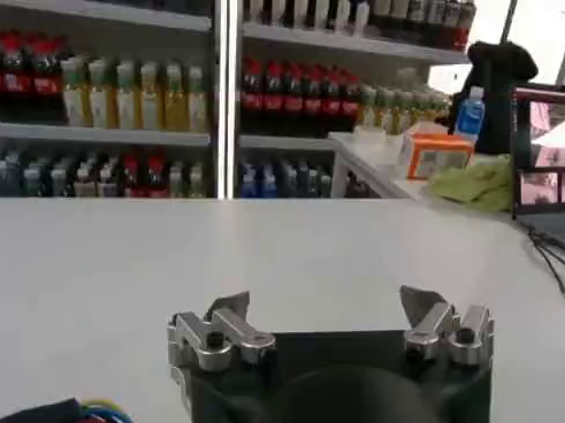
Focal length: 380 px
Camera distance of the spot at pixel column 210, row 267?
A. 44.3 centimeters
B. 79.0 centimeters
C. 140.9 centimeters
A
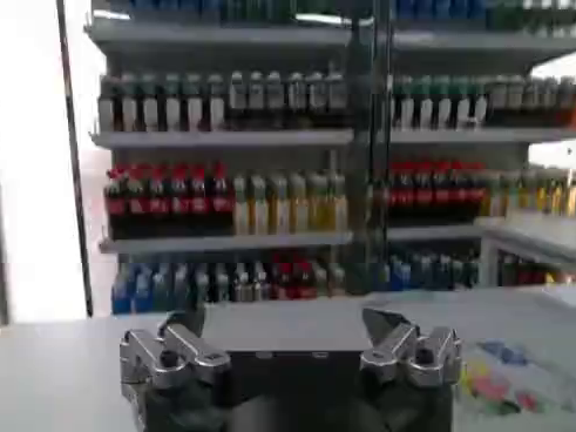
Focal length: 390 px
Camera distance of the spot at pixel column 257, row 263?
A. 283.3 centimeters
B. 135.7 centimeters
B
